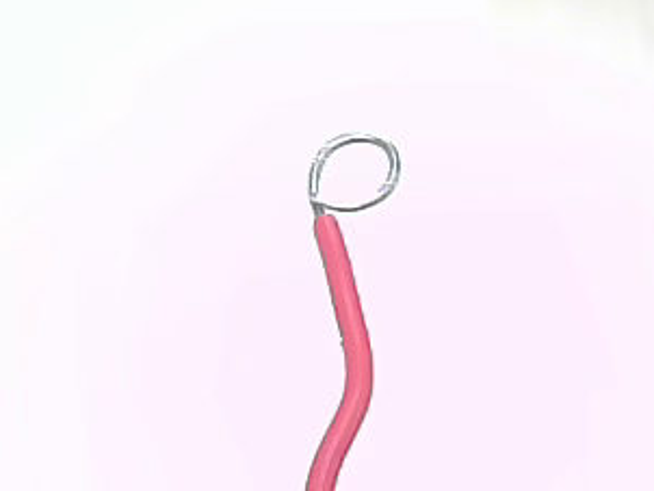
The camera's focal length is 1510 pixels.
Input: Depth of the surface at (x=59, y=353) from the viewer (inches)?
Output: I'd say 10.4 inches.
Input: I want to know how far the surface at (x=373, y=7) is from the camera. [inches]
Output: Estimated at 11.7 inches.
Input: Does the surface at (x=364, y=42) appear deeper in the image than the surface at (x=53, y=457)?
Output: Yes
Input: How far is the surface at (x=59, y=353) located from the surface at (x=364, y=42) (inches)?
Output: About 3.4 inches, straight-line.
